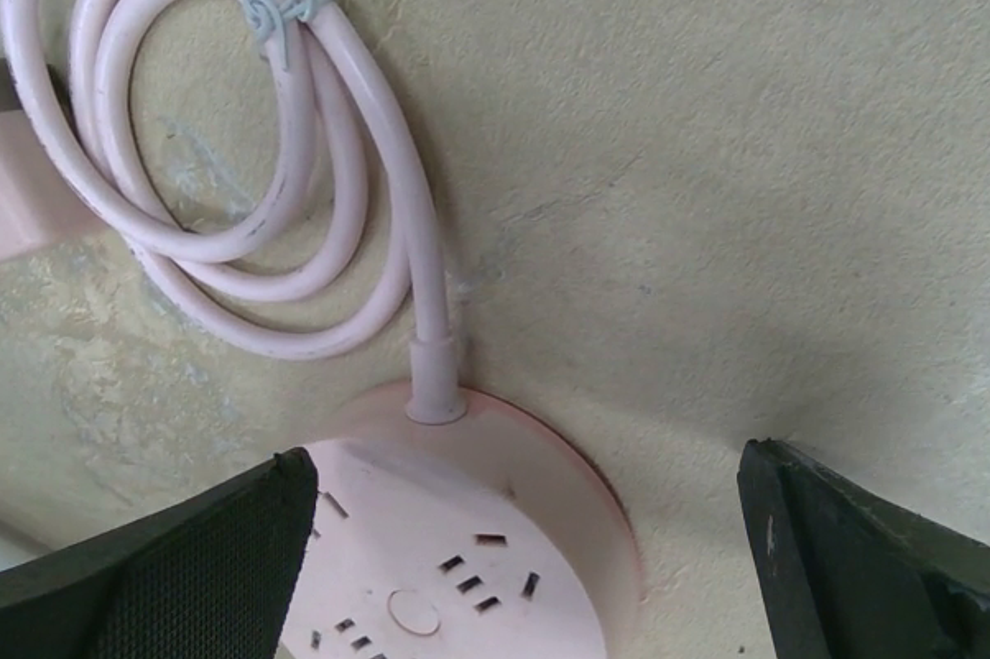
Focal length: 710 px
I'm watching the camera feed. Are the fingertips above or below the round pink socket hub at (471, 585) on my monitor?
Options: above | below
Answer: above
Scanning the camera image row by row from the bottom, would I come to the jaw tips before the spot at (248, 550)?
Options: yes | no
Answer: no
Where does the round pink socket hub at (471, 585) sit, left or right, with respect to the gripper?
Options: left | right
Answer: left
